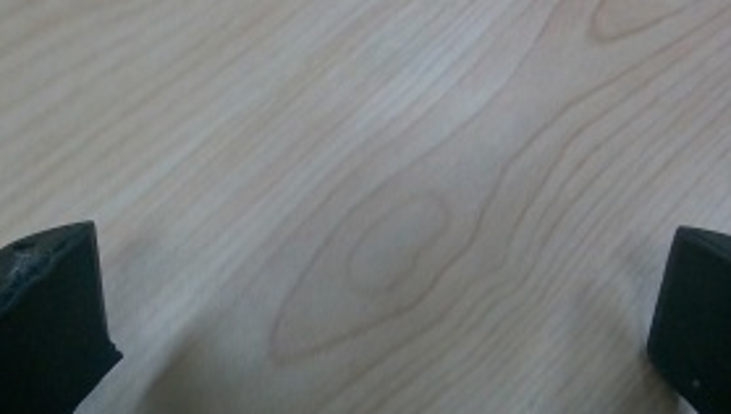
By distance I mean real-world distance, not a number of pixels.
The distance from the spot at 6,302 to the spot at 496,66 is 104 millimeters.
The estimated depth of the spot at 45,252 from the camera is 74 millimeters.
The scene depth at the spot at 200,189 is 116 millimeters.
The actual distance between the spot at 420,182 and the spot at 11,289 is close to 75 millimeters.
From the camera's viewpoint, the closer of the spot at 11,289 and the spot at 331,247 is the spot at 11,289.
The camera sees the spot at 496,66 at a depth of 127 millimeters.
